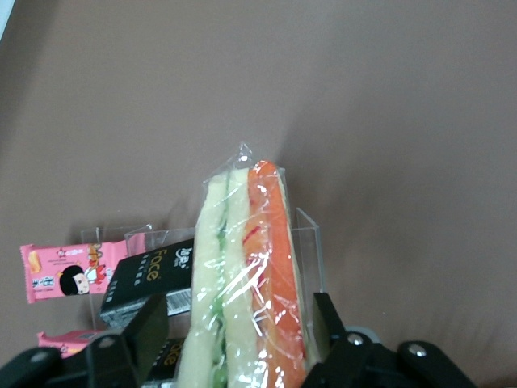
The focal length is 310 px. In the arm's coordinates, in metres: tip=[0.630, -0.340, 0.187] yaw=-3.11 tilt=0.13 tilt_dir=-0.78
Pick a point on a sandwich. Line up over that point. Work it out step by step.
Sandwich: pixel (246, 275)
Going straight down, the gripper lands at: (242, 301)
Gap right in the image ≈ 0.005 m
Gap up in the image ≈ 0.017 m
Image right, in the arm's axes = (cos(yaw), sin(yaw)) = (cos(-3.11), sin(-3.11)) = (-1.000, -0.032)
Image up, in the arm's axes = (-sin(yaw), cos(yaw)) = (0.032, -1.000)
Move = gap right × image right + gap up × image up = 0.005 × (-1.000, -0.032) + 0.017 × (0.032, -1.000) = (-0.004, -0.017) m
Goal = tip + move = (0.630, -0.340) + (-0.004, -0.017) = (0.626, -0.357) m
Length of the move = √((-0.004)² + (-0.017)²) = 0.017 m
Lined up already (within 0.02 m)? 0.017 < 0.02, so yes
